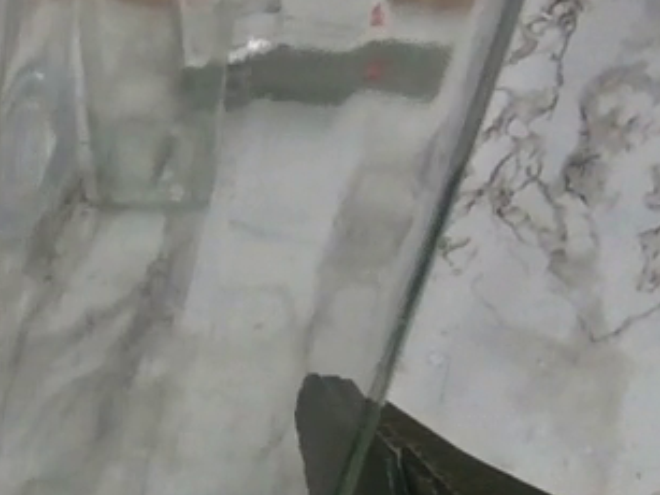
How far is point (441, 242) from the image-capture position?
391 mm

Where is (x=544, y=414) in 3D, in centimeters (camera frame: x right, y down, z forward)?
(7.5, 6.0, 35.5)

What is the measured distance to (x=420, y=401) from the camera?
0.35m

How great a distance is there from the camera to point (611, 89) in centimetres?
44.9

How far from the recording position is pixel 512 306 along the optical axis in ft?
1.24

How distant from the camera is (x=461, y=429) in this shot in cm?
34.7

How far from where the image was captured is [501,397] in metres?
0.36

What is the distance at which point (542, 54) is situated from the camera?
1.495 feet

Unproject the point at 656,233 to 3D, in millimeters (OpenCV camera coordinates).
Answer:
(127, -5, 407)

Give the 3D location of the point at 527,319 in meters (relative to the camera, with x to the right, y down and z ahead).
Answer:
(0.073, 0.028, 0.376)

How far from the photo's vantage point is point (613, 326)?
0.38 metres

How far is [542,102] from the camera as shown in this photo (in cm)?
44.0

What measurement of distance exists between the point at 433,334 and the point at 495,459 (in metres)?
0.05
